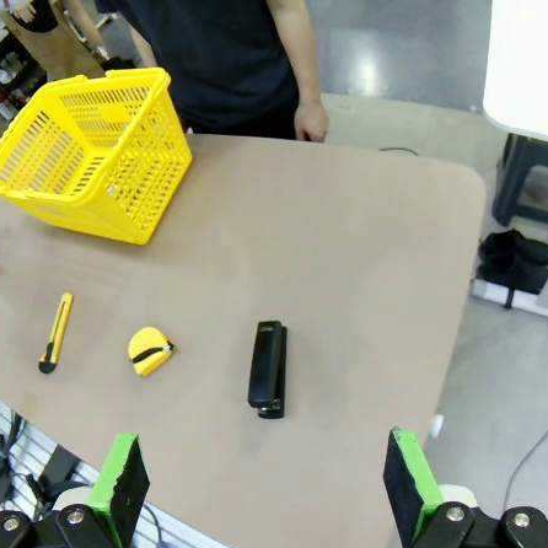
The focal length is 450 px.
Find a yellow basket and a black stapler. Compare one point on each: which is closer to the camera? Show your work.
Yellow basket: at (54, 154), depth ≈ 80.2 cm
Black stapler: at (267, 374), depth ≈ 52.3 cm
Comparison: 52.3 < 80.2
Answer: black stapler
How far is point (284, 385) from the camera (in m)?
0.531
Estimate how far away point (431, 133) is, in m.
1.729
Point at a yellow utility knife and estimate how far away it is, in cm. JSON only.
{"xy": [48, 361], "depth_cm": 68.5}
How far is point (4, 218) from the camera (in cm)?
92.2
